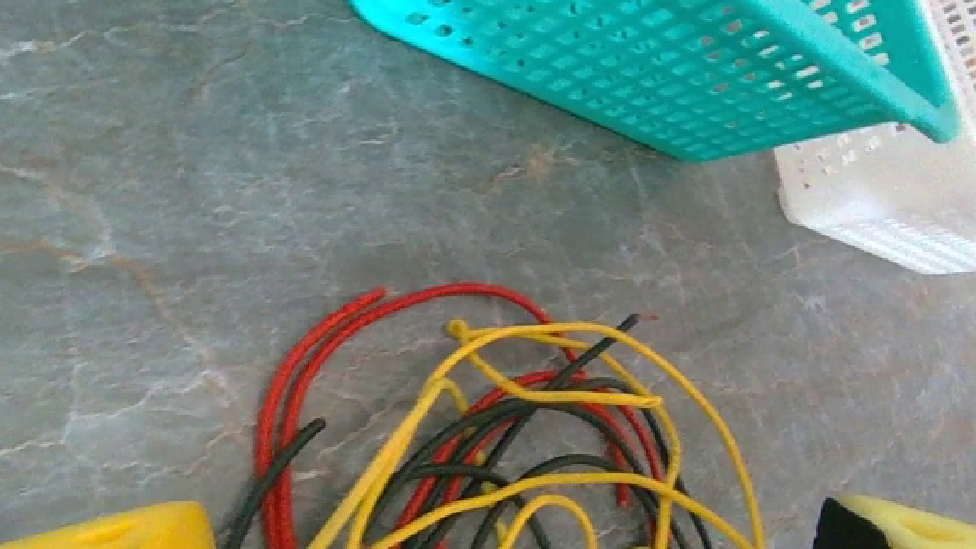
To bring the teal basket @ x=708, y=16 to the middle of the view, should the viewport pan left or right?
right
To slide the teal basket @ x=708, y=16 away from the centre of the photo, which side of it should you push on, left or right?
left
